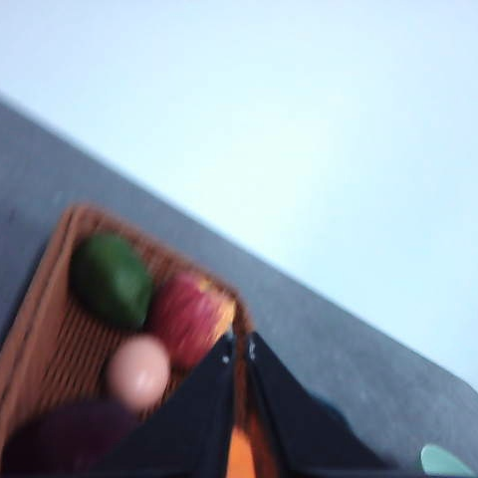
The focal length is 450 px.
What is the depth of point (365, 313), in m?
0.951
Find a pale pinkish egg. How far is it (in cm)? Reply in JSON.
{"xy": [138, 369], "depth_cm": 30.4}
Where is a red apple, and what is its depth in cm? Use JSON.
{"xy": [184, 317], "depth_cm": 36.4}
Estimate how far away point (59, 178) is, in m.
0.566
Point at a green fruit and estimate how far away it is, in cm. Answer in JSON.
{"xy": [111, 280], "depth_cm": 35.9}
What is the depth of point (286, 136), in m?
0.737
